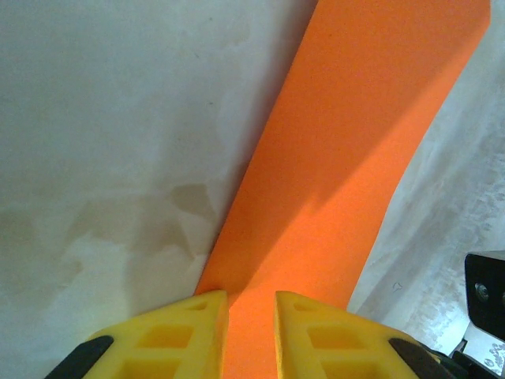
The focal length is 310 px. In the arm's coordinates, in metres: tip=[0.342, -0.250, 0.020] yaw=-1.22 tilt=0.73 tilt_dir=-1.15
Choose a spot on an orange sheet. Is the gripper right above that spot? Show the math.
Orange sheet: pixel (377, 65)
Going straight down, the gripper lands at: (240, 297)
Offset right in the image ≈ 0.058 m
Offset up in the image ≈ 0.067 m
Image right, in the arm's axes = (cos(yaw), sin(yaw)) = (cos(-1.22), sin(-1.22)) = (0.344, -0.939)
Image up, in the arm's axes = (-sin(yaw), cos(yaw)) = (0.939, 0.344)
Move = offset right × image right + offset up × image up = 0.058 × (0.344, -0.939) + 0.067 × (0.939, 0.344) = (0.083, -0.031) m
Goal = tip + move = (0.342, -0.250) + (0.083, -0.031) = (0.425, -0.281) m
Length of the move = √(0.083² + (-0.031)²) = 0.089 m
Lined up (within 0.02 m)? 0.089 ≥ 0.02, so no
